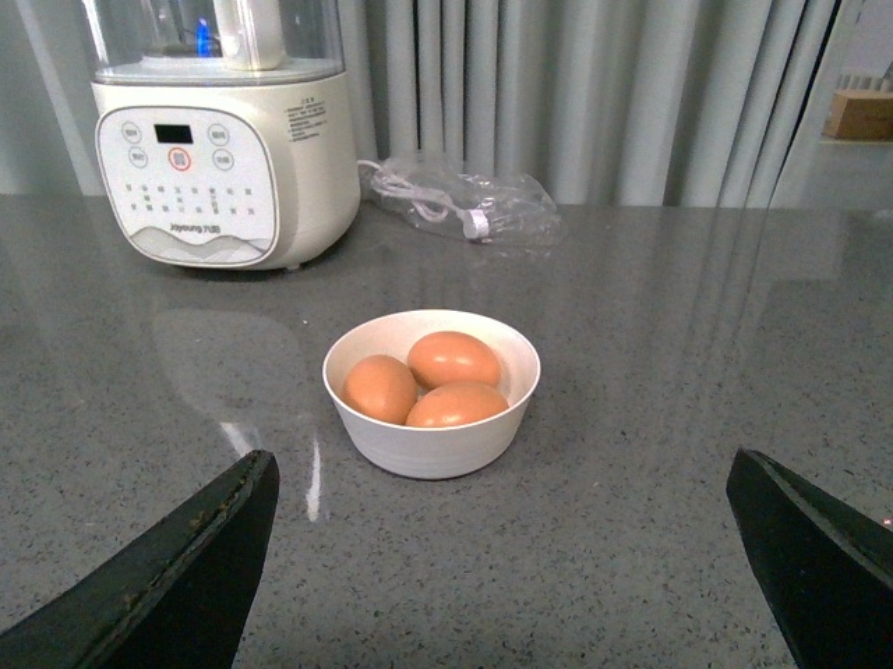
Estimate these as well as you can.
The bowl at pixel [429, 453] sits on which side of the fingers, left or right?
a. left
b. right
a
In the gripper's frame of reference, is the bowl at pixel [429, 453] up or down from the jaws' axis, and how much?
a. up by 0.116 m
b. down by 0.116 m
b
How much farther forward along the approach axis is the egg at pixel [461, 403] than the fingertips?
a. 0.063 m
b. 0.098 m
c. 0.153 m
c
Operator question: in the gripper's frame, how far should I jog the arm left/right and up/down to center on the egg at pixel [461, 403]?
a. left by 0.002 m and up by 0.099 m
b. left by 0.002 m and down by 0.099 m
b
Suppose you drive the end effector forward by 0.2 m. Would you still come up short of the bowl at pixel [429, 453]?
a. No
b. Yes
a
